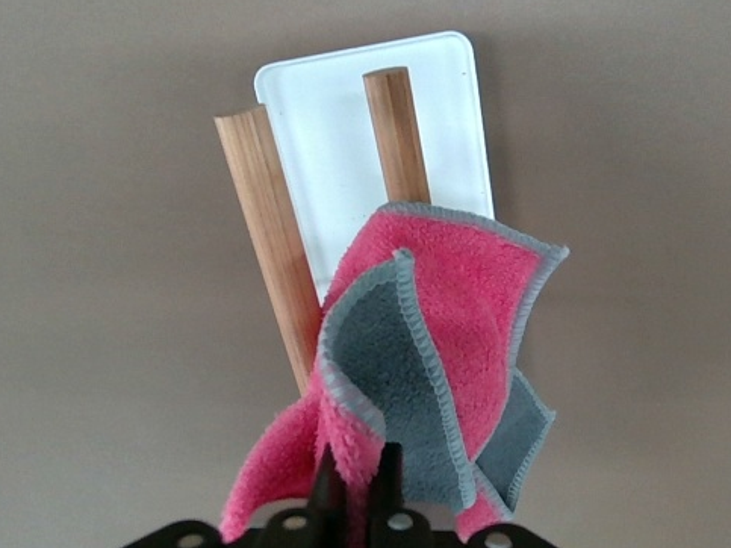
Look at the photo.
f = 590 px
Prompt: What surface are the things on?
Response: A plain, grey-brown surface

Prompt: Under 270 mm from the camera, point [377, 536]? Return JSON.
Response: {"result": true}

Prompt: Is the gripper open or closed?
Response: Closed on the cloth

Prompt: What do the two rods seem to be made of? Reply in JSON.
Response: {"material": "wood"}

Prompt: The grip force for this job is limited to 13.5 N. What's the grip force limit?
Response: The grip force limit is 13.5 N.

